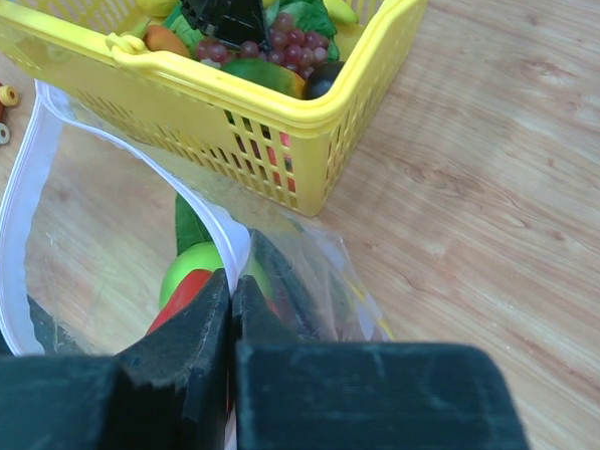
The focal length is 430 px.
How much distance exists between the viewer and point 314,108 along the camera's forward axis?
0.237 m

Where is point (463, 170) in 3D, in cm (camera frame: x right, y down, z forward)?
(17.4, -5.9, 48.5)

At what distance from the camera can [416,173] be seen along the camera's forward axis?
1.598 feet

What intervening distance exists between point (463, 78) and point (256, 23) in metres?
0.259

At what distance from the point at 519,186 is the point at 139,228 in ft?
1.363

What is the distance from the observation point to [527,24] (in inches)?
21.77

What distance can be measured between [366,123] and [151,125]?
22.3cm

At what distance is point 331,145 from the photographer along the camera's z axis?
0.319 m

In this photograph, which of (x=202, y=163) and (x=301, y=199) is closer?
(x=301, y=199)

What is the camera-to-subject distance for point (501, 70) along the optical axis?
1.739 feet

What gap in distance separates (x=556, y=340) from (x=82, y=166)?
548 millimetres

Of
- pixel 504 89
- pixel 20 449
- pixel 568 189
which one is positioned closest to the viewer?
pixel 20 449

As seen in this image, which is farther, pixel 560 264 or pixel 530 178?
pixel 530 178

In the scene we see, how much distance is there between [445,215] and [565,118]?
0.177 meters

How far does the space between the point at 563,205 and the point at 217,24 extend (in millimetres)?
385

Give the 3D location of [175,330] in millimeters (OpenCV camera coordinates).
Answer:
(-27, 23, 90)

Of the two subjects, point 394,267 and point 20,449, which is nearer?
point 20,449

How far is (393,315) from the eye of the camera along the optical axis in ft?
1.416

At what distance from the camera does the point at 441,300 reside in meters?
0.435

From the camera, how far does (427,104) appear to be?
20.44 inches

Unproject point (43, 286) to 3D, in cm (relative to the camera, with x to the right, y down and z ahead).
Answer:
(-29.5, 7.1, 46.4)

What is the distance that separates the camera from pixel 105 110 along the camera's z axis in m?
0.449

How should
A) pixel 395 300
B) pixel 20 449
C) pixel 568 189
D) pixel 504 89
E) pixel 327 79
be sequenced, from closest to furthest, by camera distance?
pixel 20 449
pixel 327 79
pixel 395 300
pixel 568 189
pixel 504 89
